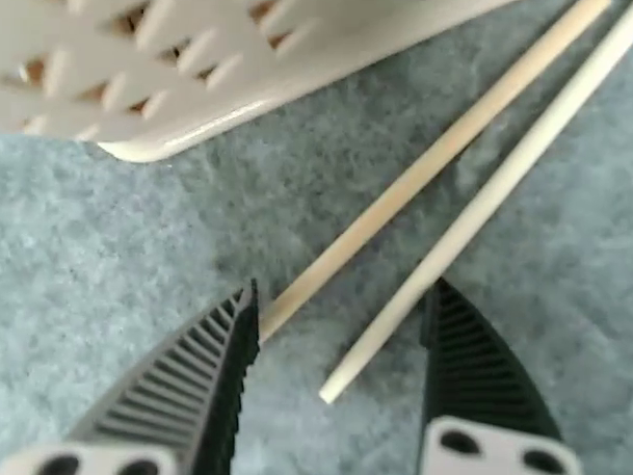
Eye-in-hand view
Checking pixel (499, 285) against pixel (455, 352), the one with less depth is pixel (455, 352).
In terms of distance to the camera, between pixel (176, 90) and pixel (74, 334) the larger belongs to pixel (74, 334).
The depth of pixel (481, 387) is 3.5 inches.
